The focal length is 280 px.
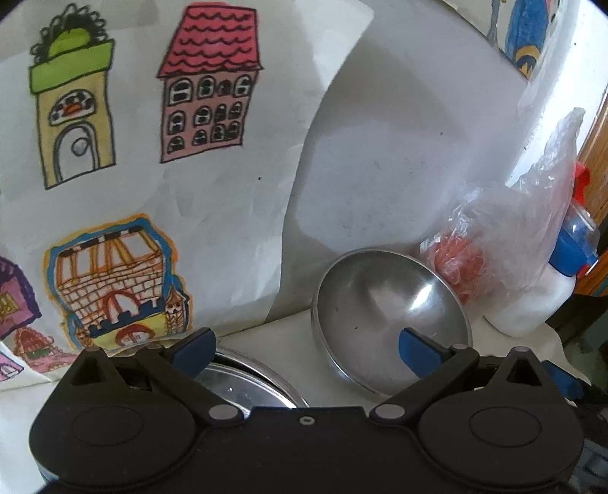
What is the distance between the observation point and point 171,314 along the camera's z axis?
0.155 m

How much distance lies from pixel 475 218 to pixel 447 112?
0.095 meters

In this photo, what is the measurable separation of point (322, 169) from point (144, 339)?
0.491ft

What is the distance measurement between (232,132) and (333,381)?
18.0cm

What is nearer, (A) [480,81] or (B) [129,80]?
(B) [129,80]

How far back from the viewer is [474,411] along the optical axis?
0.173 feet

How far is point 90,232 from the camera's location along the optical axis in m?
0.099

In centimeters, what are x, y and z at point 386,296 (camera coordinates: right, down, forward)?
(6.4, 2.8, 22.0)

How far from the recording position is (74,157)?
0.243 feet

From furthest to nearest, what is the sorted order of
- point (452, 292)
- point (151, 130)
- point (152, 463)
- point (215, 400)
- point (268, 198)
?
point (452, 292) > point (268, 198) > point (151, 130) > point (215, 400) > point (152, 463)

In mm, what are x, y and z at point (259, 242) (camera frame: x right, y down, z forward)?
(-27, -11, 160)

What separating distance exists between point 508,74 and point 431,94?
4.23 inches

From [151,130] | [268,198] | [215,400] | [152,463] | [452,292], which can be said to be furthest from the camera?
[452,292]

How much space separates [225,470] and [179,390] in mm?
32

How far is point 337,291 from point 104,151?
169 millimetres

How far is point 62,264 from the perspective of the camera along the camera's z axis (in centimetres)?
9.8

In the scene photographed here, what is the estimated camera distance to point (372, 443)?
4.9 centimetres

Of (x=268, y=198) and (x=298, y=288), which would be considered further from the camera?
(x=298, y=288)

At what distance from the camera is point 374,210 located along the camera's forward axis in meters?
0.200

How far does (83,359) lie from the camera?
70 millimetres

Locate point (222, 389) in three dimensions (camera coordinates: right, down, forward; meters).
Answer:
(-0.051, 0.078, 0.155)

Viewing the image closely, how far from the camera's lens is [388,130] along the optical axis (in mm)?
149

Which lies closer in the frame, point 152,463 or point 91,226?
point 152,463
